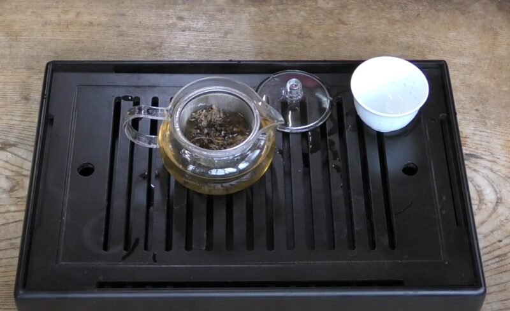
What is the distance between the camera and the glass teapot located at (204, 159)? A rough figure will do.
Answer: Estimated at 76 centimetres.
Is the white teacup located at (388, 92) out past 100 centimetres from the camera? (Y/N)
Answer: N
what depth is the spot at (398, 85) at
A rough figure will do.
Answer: The camera is 83 centimetres from the spot at (398, 85).
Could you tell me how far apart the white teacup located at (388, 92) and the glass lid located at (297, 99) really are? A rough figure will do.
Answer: Approximately 9 centimetres.
